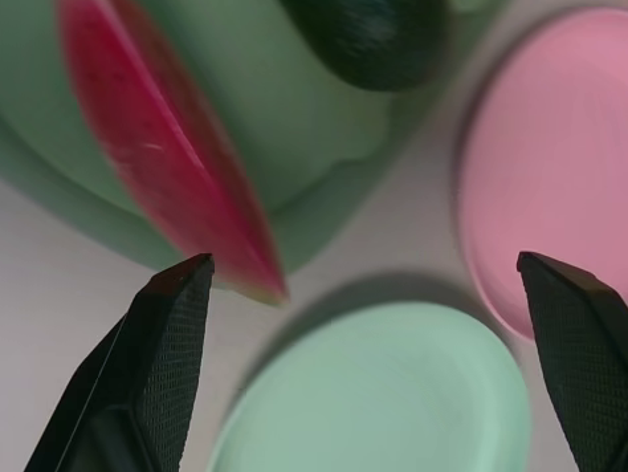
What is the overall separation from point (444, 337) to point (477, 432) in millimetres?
74

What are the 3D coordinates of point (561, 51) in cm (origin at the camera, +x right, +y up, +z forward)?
(13.6, 10.2, 28.3)

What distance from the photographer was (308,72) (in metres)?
0.249

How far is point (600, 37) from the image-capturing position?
11.11 inches

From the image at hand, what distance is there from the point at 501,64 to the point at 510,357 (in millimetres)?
165

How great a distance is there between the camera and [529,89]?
28.3cm

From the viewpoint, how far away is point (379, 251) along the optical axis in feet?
0.917

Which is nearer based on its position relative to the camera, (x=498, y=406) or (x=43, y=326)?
(x=43, y=326)

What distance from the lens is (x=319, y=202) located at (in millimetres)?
264

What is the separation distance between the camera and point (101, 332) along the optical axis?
24.6 centimetres

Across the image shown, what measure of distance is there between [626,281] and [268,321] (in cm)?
23.0

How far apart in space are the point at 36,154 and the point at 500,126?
23.0cm

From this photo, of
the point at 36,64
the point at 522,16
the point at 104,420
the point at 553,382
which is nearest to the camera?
the point at 104,420

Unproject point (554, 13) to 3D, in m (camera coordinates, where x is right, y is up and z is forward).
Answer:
(0.134, 0.124, 0.286)

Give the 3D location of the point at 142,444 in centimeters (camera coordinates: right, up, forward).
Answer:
(-2.7, -3.3, 8.2)

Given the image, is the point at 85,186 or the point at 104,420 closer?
the point at 104,420

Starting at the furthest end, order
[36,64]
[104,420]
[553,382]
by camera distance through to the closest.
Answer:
[36,64], [553,382], [104,420]

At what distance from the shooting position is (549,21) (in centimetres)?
28.4

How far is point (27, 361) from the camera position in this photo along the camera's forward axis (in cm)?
23.9

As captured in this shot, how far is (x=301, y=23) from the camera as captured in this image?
22.0cm

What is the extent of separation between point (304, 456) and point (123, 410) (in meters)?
0.226

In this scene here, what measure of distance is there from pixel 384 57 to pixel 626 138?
7.52 inches

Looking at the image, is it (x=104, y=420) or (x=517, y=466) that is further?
(x=517, y=466)
